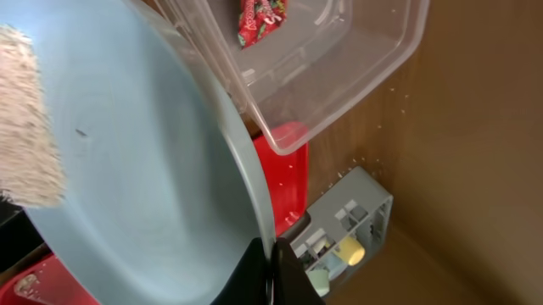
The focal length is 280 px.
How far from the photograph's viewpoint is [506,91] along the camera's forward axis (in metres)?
0.419

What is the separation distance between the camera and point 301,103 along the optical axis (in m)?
0.287

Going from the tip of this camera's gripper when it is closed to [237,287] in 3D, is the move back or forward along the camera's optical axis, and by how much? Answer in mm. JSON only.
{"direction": "back", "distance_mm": 35}

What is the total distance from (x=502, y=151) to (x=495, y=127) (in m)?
0.054

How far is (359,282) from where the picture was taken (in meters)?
1.003

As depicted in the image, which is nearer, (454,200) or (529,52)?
(529,52)

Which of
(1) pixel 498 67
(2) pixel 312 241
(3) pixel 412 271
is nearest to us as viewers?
(1) pixel 498 67

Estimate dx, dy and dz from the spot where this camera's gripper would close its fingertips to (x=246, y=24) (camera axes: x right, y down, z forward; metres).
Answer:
(-0.022, -0.147, 0.145)

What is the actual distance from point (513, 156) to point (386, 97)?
0.791 feet

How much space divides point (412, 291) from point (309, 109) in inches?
38.37

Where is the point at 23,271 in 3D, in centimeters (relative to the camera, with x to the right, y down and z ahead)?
(-24.9, 11.8, 27.3)

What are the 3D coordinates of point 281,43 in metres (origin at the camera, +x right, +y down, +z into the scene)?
(0.010, -0.119, 0.298)

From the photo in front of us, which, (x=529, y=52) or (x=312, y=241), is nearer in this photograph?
(x=529, y=52)

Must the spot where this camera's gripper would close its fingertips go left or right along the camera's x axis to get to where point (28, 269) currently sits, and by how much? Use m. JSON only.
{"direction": "left", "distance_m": 0.244}

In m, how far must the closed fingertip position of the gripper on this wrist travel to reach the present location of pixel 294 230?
0.546

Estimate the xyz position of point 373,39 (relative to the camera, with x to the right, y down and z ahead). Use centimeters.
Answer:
(10.7, -12.1, 29.0)

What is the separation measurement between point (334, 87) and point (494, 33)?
0.936 feet

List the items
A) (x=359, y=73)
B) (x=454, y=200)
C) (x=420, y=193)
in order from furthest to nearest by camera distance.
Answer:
(x=420, y=193) → (x=454, y=200) → (x=359, y=73)

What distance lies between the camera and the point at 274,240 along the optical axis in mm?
85

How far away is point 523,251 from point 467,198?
0.526 feet

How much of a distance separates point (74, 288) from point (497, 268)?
977 mm

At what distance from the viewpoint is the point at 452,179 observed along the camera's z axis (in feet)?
2.158

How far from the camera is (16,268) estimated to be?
0.889 feet

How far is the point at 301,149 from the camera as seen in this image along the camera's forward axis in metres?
0.447

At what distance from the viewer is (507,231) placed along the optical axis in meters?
0.626

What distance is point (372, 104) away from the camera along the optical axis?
515mm

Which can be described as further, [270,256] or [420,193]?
[420,193]
